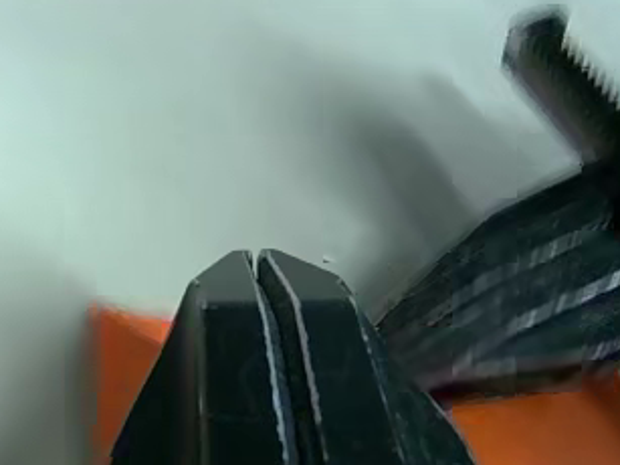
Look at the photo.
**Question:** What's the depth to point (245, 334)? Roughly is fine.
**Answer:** 3 in

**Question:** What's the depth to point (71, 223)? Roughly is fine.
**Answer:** 5 in

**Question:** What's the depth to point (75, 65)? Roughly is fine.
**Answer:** 6 in

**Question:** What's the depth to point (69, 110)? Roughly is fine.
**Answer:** 6 in

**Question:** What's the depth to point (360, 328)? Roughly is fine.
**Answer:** 3 in

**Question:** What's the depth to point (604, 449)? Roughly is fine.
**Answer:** 6 in

